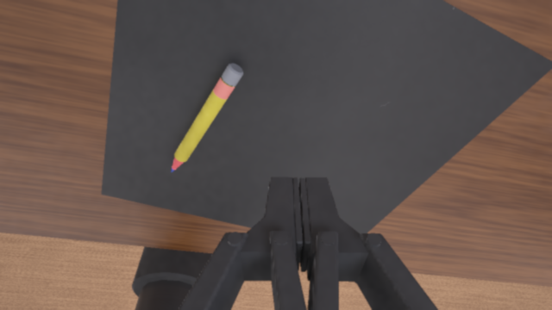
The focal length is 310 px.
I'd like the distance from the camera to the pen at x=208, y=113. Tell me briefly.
Approximately 198 millimeters.
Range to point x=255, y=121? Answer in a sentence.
It's 216 millimeters away.
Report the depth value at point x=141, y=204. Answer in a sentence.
It's 277 millimeters away.
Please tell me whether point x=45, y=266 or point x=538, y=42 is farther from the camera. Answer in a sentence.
My answer is point x=45, y=266.
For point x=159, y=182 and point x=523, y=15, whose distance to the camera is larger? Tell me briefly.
Point x=159, y=182, by depth.
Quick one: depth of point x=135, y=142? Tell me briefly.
227 millimeters.
